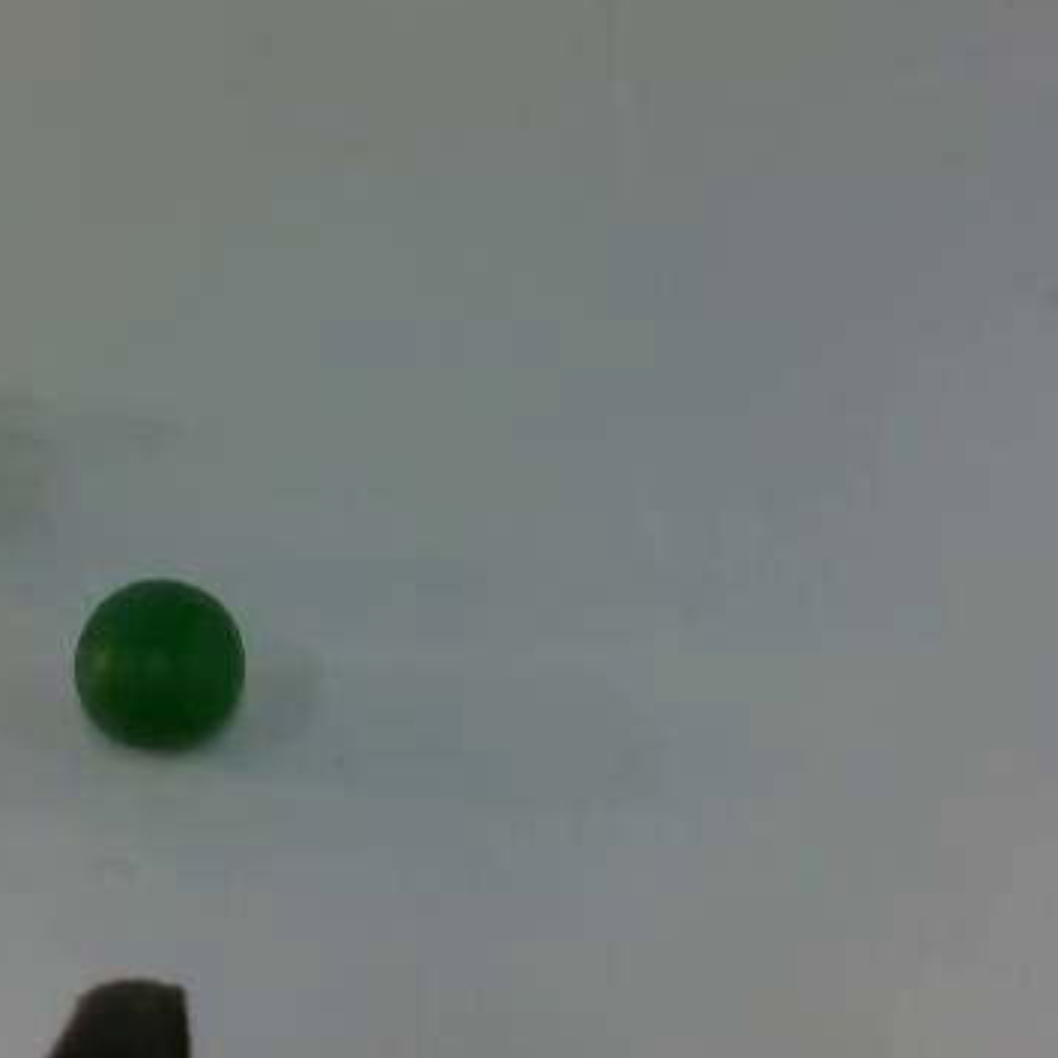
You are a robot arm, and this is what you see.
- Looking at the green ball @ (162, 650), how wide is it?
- approx. 4cm
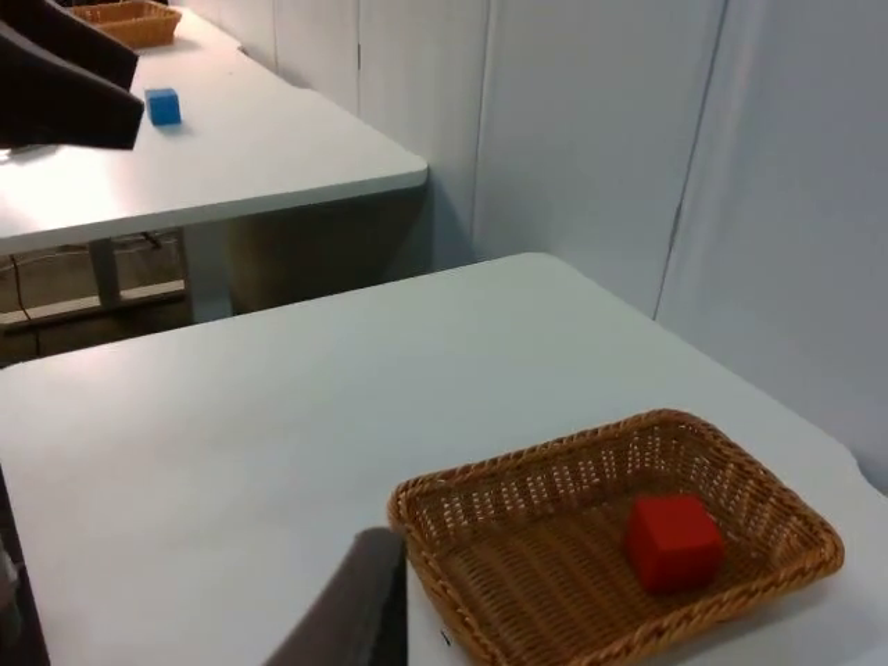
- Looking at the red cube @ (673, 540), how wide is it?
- approx. 7cm
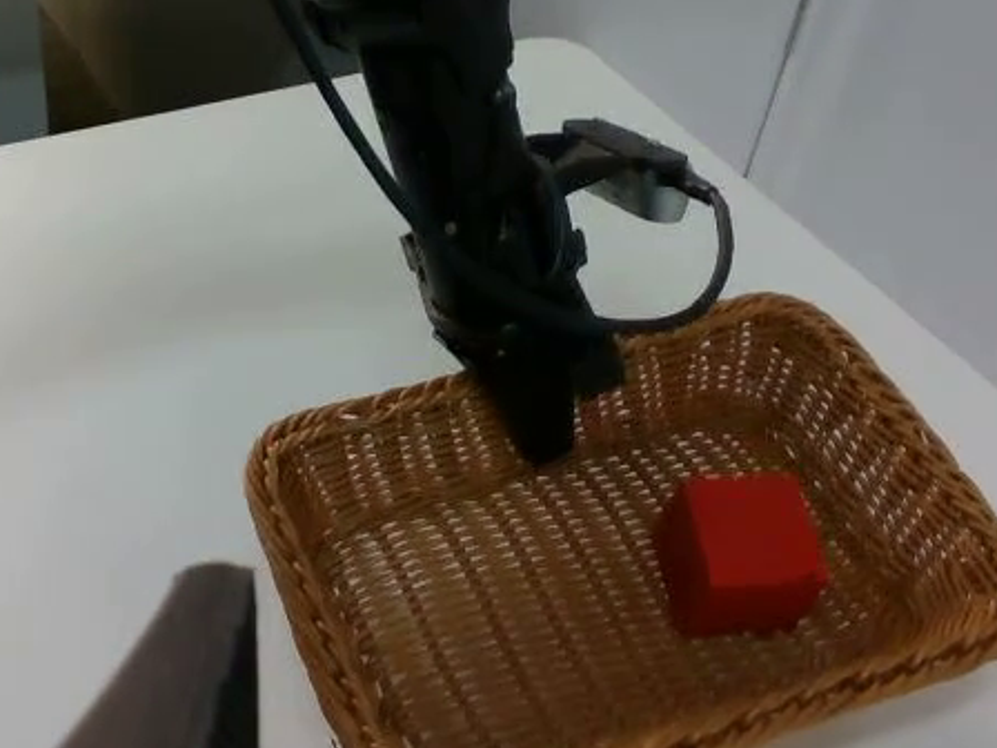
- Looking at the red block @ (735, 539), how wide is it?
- approx. 7cm
